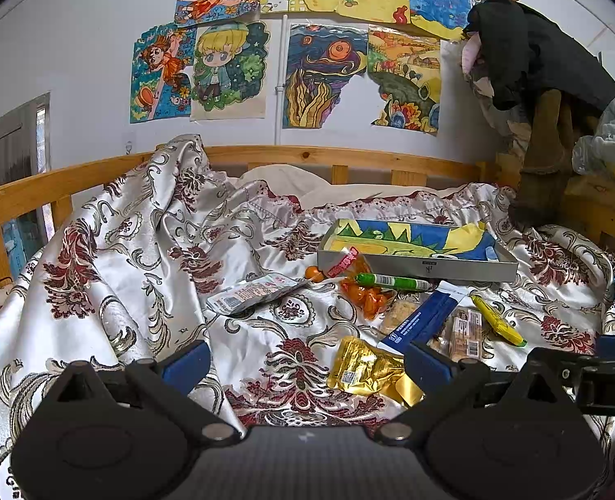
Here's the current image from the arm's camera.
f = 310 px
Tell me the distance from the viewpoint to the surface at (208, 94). Roughly 87.4 cm
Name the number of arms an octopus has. Eight
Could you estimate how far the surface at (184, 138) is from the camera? Roughly 75.1 cm
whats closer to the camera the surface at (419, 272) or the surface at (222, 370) The surface at (222, 370)
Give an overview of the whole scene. A bed with a wooden frame is covered in rumpled, patterned fabric, with a shallow box and an assortment of colorful packages lying on top. Several bright paintings hang on the pale wall behind it, and dark clothing is draped at the right. A black gripper with blue pads reaches in from the bottom of the view.
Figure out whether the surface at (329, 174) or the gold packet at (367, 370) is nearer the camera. The gold packet at (367, 370)
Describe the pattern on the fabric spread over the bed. Dark red floral and paisley motifs
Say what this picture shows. A black gripper faces a bed strewn with packaged items and a shallow box, with colorful artwork on the wall behind.
